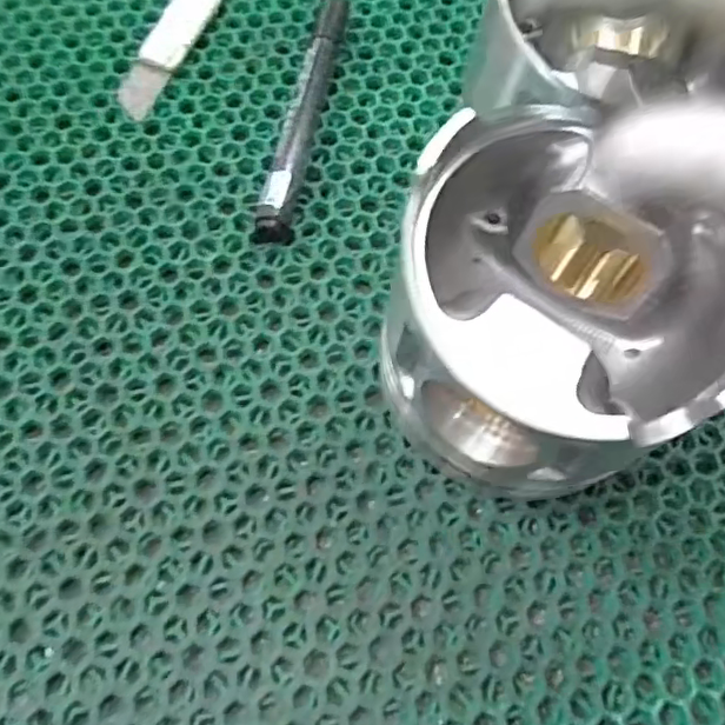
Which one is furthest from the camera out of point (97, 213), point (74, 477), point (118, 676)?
point (97, 213)

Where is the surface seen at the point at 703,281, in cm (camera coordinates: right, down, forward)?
(11.2, -2.6, 22.6)

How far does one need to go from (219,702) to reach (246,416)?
10.5 cm

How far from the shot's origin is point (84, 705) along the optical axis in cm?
23.0

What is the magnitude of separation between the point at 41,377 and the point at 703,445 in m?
0.272

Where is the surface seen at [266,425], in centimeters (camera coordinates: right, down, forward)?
(-3.9, 2.5, 27.2)

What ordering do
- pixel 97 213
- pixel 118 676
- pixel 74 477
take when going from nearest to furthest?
1. pixel 118 676
2. pixel 74 477
3. pixel 97 213

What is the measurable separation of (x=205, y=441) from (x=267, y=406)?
0.093 feet

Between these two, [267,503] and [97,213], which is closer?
[267,503]

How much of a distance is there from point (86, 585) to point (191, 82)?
24.1 cm

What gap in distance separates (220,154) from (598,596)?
0.253 m

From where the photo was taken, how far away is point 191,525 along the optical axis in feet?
0.836

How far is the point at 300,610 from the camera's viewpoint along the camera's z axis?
0.246 meters

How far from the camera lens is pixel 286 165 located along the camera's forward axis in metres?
0.305

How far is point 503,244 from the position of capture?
0.258 m

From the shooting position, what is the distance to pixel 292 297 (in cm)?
29.5

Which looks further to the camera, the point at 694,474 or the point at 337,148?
the point at 337,148

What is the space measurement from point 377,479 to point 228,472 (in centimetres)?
5.8

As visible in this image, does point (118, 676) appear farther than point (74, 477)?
No

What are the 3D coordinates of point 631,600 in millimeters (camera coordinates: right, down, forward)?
(101, 89, 255)

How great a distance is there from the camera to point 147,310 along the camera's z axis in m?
0.287

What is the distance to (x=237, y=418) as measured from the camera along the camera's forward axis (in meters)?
0.272

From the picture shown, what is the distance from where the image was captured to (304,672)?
0.781ft
